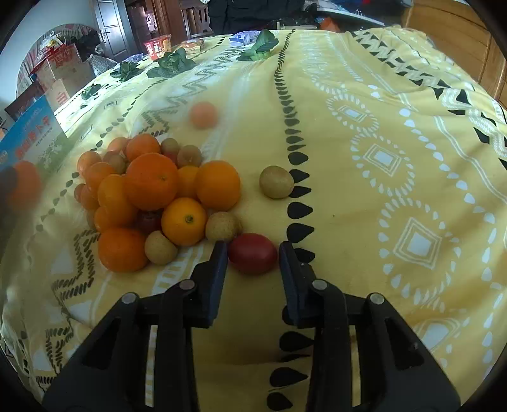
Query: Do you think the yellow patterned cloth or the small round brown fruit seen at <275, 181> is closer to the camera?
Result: The small round brown fruit
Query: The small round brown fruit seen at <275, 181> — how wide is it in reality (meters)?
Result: 0.026 meters
